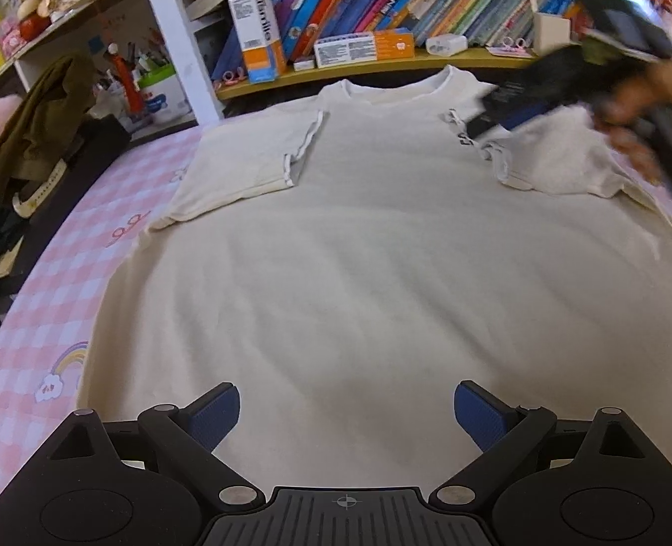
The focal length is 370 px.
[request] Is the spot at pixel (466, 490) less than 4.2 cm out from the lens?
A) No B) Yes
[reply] A
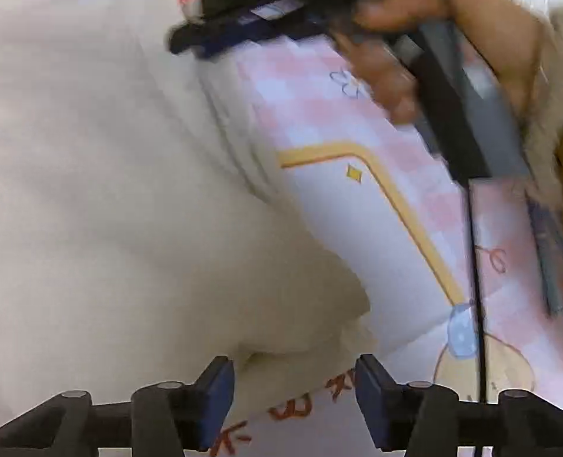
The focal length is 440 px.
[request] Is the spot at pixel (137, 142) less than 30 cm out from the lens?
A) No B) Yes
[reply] B
